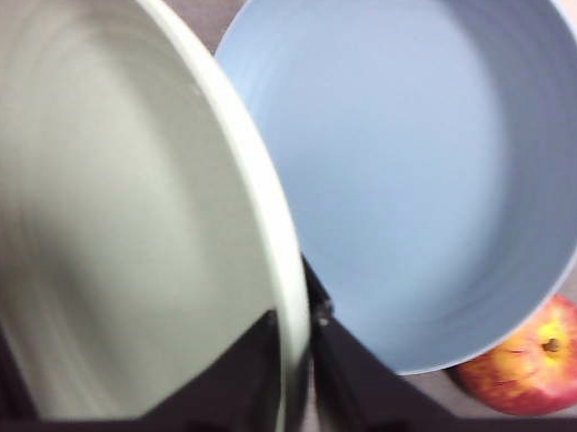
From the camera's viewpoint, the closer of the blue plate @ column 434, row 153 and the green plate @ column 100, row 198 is the green plate.
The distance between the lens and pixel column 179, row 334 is 17.1 centimeters.
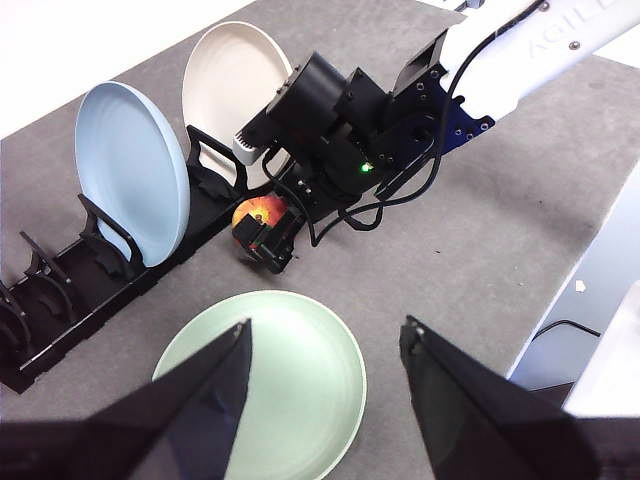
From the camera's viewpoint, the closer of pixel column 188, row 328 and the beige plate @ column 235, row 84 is pixel column 188, row 328.
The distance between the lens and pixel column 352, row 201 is 43.6 centimeters.
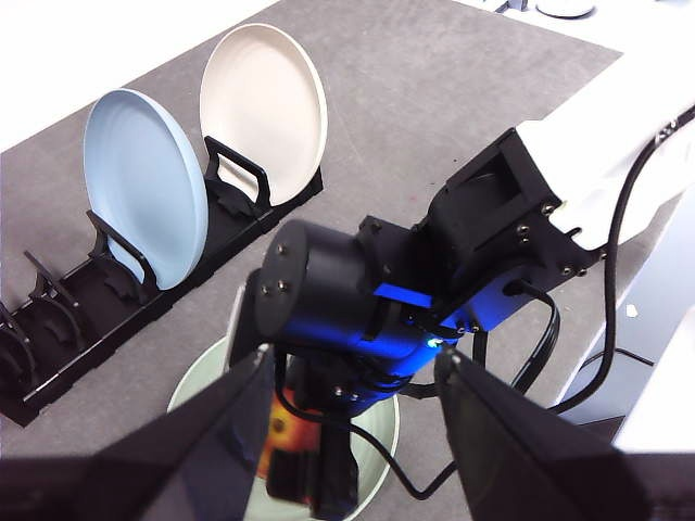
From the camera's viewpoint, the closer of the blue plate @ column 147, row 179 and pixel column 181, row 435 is pixel column 181, row 435.
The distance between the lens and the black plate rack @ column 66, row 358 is 48.0 centimeters.
